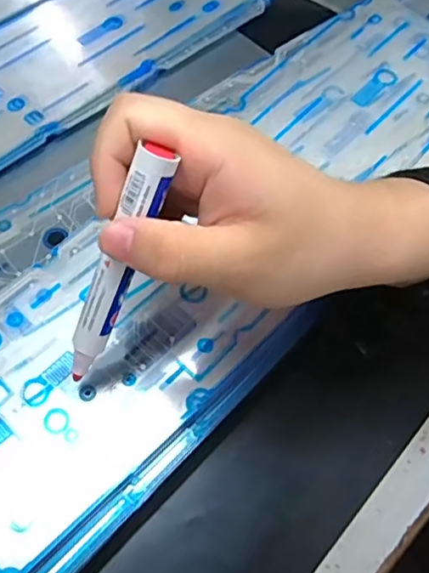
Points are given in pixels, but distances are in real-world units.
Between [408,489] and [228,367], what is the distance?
11.1cm

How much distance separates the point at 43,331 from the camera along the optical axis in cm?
29.0

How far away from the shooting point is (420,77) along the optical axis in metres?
0.39

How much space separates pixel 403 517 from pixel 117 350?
165 mm

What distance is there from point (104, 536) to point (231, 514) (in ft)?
0.22

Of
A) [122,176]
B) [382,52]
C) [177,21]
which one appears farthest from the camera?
[177,21]

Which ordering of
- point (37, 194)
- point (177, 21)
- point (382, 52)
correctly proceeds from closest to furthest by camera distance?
point (37, 194), point (382, 52), point (177, 21)

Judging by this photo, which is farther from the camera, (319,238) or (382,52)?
(382,52)

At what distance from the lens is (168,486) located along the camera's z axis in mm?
277

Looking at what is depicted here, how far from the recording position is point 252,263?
21.5 centimetres

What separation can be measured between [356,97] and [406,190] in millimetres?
142

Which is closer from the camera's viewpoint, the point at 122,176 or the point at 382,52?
the point at 122,176

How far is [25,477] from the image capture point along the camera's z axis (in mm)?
259

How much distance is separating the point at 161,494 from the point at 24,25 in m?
0.36

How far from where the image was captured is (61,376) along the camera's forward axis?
28.0cm

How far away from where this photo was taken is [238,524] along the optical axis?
0.29 meters

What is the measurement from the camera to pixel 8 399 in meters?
0.27

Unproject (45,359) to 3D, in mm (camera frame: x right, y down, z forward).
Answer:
(-86, 37, 283)

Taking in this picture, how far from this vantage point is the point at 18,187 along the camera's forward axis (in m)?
0.38

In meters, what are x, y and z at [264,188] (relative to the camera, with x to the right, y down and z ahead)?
(0.018, -0.036, 0.212)

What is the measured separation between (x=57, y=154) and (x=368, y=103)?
0.21 meters

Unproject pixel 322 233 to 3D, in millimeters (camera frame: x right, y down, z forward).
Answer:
(40, -20, 223)

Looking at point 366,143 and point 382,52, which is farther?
point 382,52
